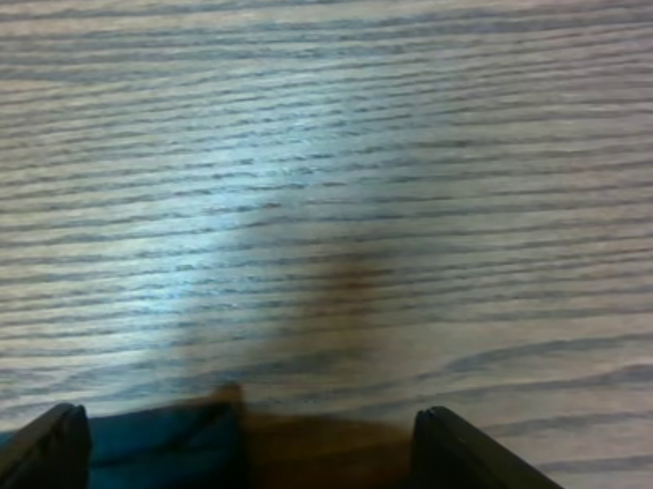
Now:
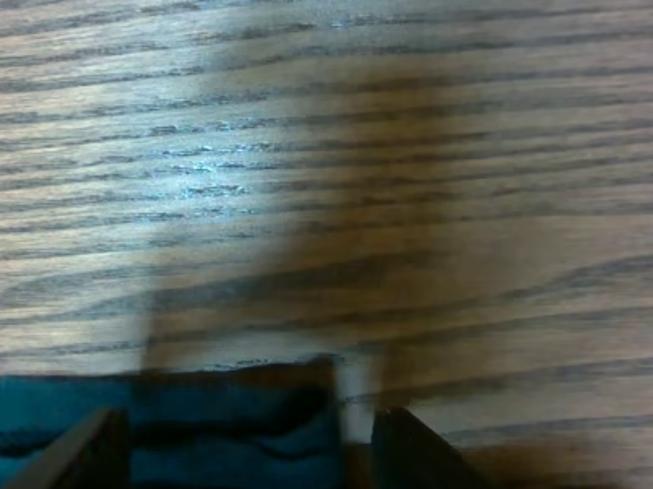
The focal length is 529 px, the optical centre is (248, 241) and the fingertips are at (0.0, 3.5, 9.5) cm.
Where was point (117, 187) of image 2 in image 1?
[152, 305]
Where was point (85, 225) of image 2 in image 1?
[127, 330]
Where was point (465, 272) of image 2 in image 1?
[384, 362]
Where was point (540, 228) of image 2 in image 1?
[432, 331]
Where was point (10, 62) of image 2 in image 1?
[87, 223]
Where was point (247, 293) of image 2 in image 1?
[238, 378]
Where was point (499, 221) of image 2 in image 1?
[404, 327]
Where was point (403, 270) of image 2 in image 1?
[343, 361]
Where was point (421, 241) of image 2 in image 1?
[354, 340]
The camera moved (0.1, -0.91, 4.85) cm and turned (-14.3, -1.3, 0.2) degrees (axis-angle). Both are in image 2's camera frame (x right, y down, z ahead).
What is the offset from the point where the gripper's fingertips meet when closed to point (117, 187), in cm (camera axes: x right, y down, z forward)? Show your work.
In image 1: (152, 305)
Lens distortion: small
With the camera's turn undone = (152, 305) rotated by (14.3, 1.3, -0.2) degrees = (164, 173)
Shift in x = 164 - 117 = 47 px
Pixels from centre = 164 - 248 = -84 px
Depth = (focal length · move right - pixels from centre · move ahead) / shift = (529 · 0.1 - (-84) · 4.85) / 47 = (52.9 - (-407.4)) / 47 = 460.3 / 47 = 9.8 cm
Right of the camera = (x - centre x) · depth / focal length = (117 - 248) · 9.8 / 529 = -2.4 cm
Down from the camera = (y - centre y) · depth / focal length = (187 - 241) · 9.8 / 529 = -1.0 cm
Offset = (right, down, depth) - fingertips = (-2.4, -1.0, 9.8) - (0.0, 3.5, 9.5) = (-2.4, -4.5, 0.3) cm
Between the fingers? no
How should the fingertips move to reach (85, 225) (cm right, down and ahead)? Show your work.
In image 1: (127, 330)
Lens distortion: small
With the camera's turn undone = (127, 330) rotated by (14.3, 1.3, -0.2) degrees = (141, 197)
Shift in x = 141 - 85 = 56 px
Pixels from centre = 141 - 248 = -107 px
Depth = (focal length · move right - pixels from centre · move ahead) / shift = (529 · 0.1 - (-107) · 4.85) / 56 = (52.9 - (-518.95)) / 56 = 571.85 / 56 = 10.2 cm
Right of the camera = (x - centre x) · depth / focal length = (85 - 248) · 10.2 / 529 = -3.1 cm
Down from the camera = (y - centre y) · depth / focal length = (225 - 241) · 10.2 / 529 = -0.3 cm
Offset = (right, down, depth) - fingertips = (-3.1, -0.3, 10.2) - (0.0, 3.5, 9.5) = (-3.1, -3.8, 0.7) cm
Between the fingers? no
